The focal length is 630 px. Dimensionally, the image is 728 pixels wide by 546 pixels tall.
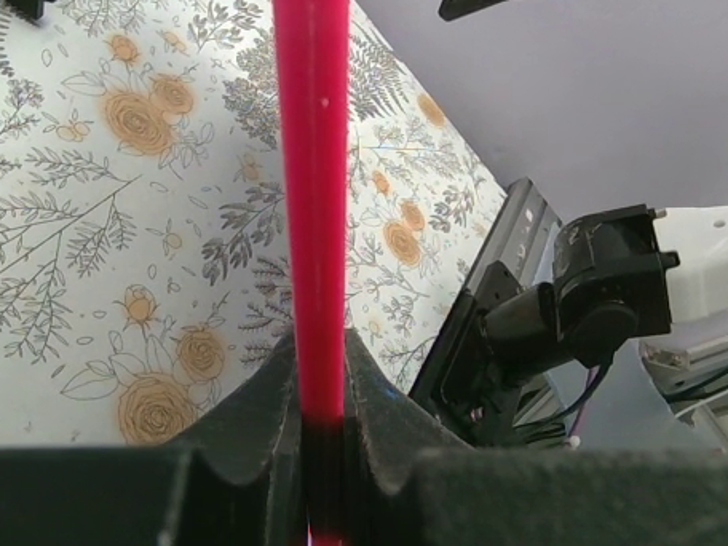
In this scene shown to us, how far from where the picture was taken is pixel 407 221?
1.675 feet

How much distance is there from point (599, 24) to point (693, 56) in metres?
0.093

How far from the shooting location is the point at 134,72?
36.8 cm

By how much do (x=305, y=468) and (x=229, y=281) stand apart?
0.257m

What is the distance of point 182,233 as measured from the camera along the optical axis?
0.337m

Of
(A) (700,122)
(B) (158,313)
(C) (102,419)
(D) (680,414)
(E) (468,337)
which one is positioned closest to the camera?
(C) (102,419)

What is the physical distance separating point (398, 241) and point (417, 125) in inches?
6.73

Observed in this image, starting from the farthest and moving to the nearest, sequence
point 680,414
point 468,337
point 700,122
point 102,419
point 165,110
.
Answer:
point 680,414
point 700,122
point 468,337
point 165,110
point 102,419

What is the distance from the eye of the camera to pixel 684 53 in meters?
0.614

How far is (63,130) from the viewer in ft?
1.021

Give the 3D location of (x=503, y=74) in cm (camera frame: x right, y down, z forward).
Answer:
(15.1, -21.5, 68.2)

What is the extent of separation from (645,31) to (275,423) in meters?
0.651

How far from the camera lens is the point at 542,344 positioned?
44.5 centimetres

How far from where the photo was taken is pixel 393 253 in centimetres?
47.6

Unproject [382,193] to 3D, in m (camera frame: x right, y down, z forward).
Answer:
(0.014, -0.063, 0.504)

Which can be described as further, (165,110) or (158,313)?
(165,110)

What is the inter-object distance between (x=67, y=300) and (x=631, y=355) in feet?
2.067

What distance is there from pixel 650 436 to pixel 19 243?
617 millimetres

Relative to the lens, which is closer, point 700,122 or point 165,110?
point 165,110

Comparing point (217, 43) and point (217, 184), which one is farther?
point (217, 43)

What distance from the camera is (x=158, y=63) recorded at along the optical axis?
386 mm

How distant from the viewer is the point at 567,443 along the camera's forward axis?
1.691 feet

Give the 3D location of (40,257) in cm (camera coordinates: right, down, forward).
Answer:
(-14.5, -0.7, 27.1)
